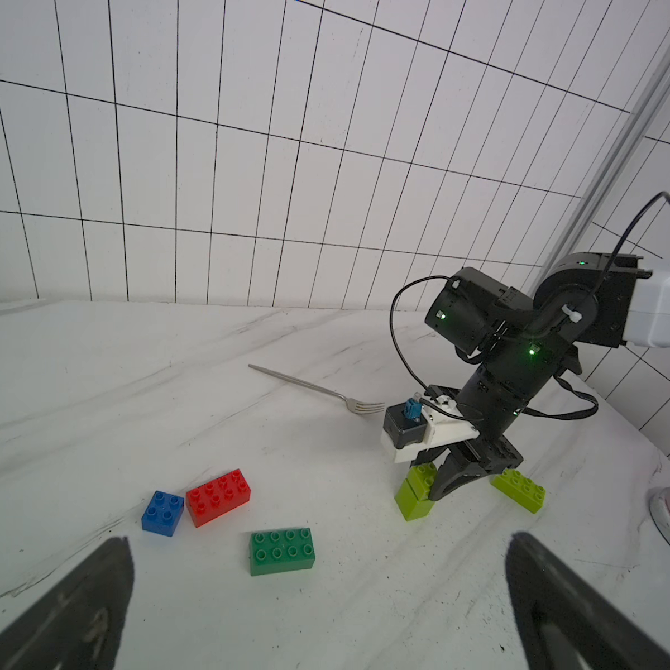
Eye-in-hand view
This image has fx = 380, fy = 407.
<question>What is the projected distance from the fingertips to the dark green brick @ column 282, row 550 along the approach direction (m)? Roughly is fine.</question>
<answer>Around 0.18 m to go.</answer>
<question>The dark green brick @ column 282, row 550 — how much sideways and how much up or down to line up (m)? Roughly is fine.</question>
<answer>Adjust 0.03 m to the left and 0.26 m down.</answer>
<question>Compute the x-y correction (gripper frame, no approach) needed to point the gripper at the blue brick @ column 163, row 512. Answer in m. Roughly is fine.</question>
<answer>The sideways and vertical offset from the gripper's axis to the blue brick @ column 163, row 512 is 0.15 m to the left and 0.22 m down.</answer>
